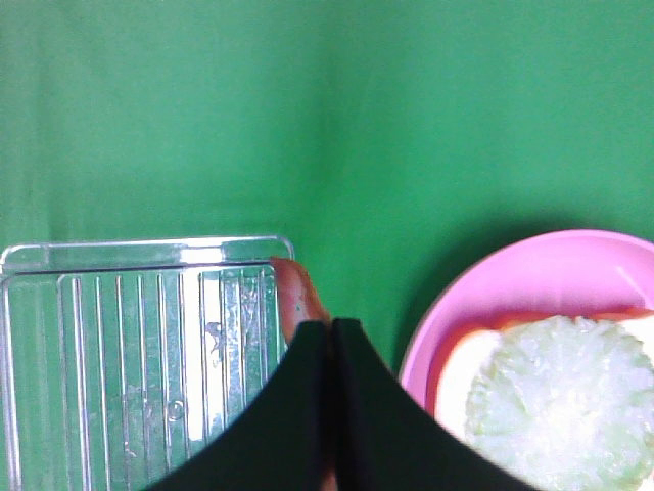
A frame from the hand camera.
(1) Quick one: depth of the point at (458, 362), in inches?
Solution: approx. 10.9 inches
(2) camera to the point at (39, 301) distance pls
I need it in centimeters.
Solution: approx. 27.5 centimeters
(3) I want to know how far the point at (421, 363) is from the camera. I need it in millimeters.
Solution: approx. 279 millimeters
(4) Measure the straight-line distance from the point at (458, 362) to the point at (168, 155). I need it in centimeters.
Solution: approx. 19.5 centimeters
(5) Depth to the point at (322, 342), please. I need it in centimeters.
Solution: approx. 10.4 centimeters
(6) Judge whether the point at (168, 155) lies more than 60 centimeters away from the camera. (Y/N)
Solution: N
